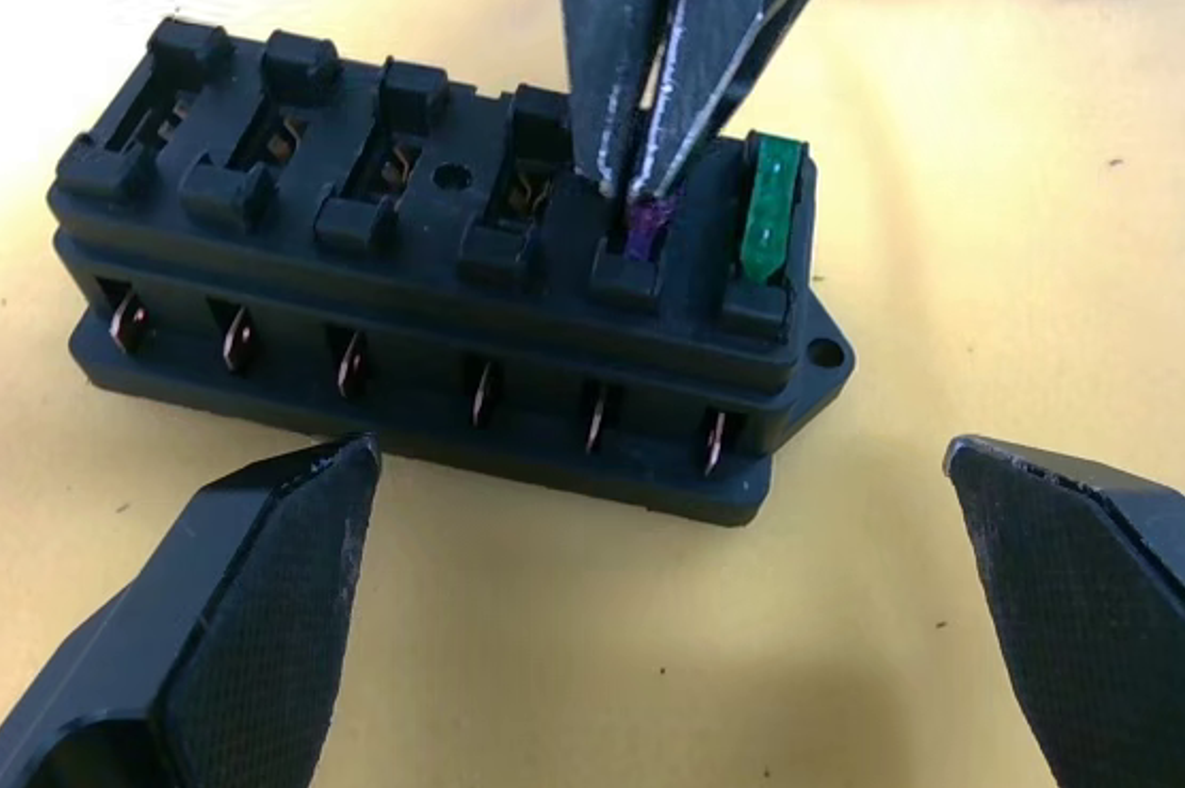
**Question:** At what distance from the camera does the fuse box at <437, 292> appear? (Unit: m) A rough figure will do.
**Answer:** 0.10m

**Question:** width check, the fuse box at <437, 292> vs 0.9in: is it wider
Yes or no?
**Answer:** Yes

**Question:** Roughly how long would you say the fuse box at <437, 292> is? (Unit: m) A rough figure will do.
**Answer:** 0.10m

